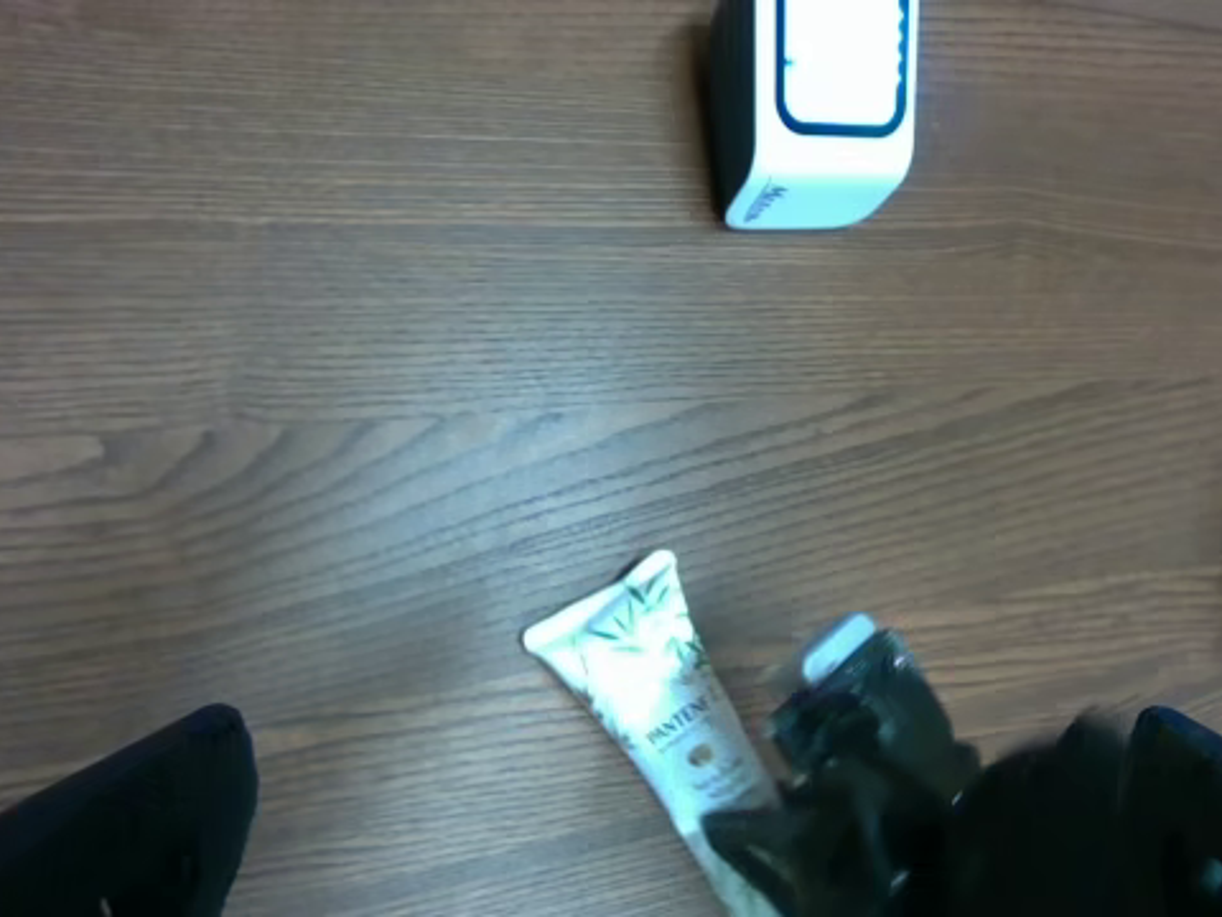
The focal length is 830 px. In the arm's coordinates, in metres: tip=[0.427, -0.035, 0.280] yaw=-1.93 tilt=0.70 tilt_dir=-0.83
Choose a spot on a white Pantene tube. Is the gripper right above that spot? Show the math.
White Pantene tube: pixel (622, 648)
Going straight down, the gripper lands at: (437, 632)
Offset right in the image ≈ 0.079 m
Offset up in the image ≈ -0.007 m
Image right, in the arm's axes = (cos(yaw), sin(yaw)) = (cos(-1.93), sin(-1.93)) = (-0.352, -0.936)
Image up, in the arm's axes = (-sin(yaw), cos(yaw)) = (0.936, -0.352)
Move = offset right * image right + offset up * image up = 0.079 * (-0.352, -0.936) + (-0.007) * (0.936, -0.352) = (-0.034, -0.071) m
New position = tip + move = (0.427, -0.035) + (-0.034, -0.071) = (0.393, -0.106) m
Length of the move = sqrt((-0.034)^2 + (-0.071)^2) = 0.079 m
Lined up (within 0.02 m)? 0.079 >= 0.02, so no
